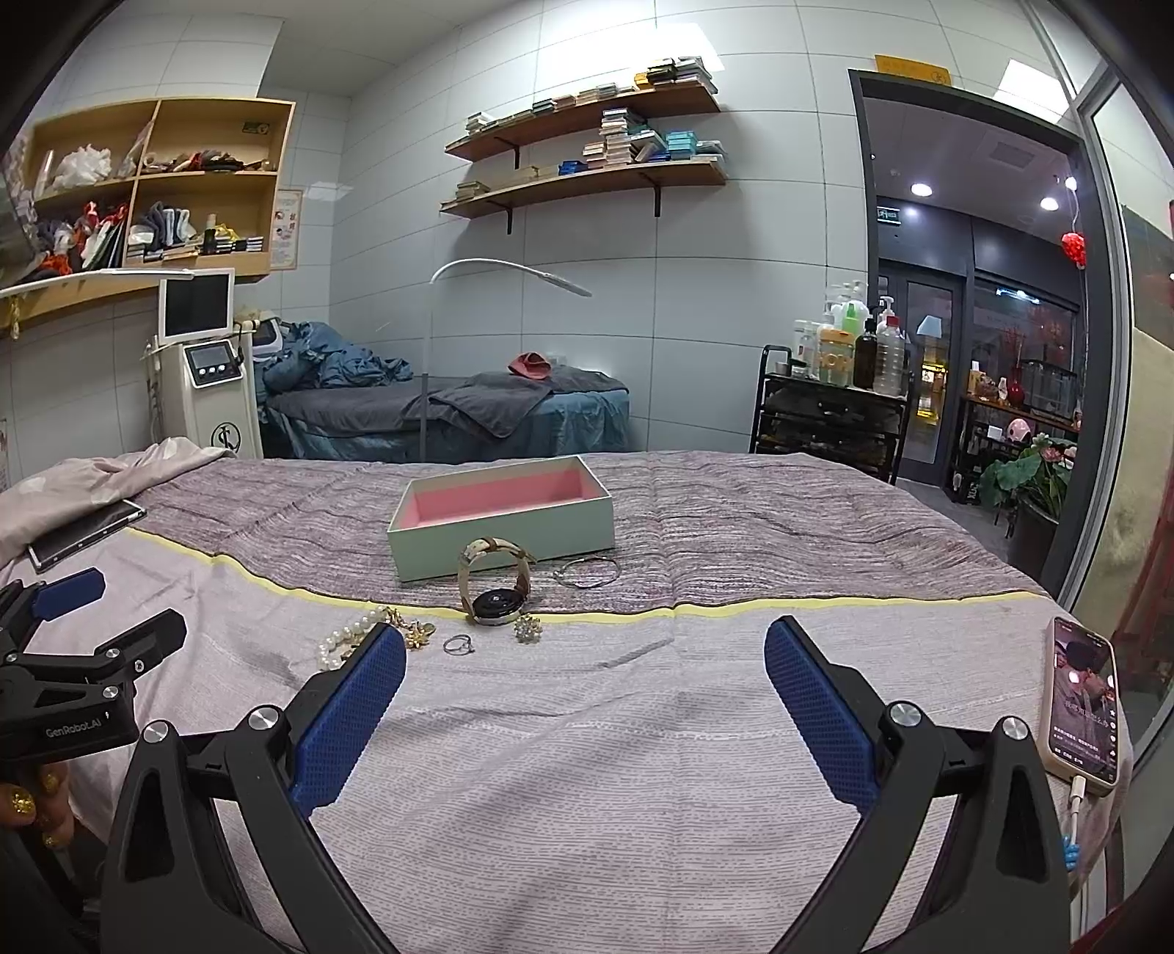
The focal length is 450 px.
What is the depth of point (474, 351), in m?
1.953
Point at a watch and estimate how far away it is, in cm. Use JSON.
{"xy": [495, 607], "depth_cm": 31.4}
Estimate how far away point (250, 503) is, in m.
0.522
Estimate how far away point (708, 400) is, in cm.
149.6
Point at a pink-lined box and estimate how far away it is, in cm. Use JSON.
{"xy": [552, 508], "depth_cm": 37.9}
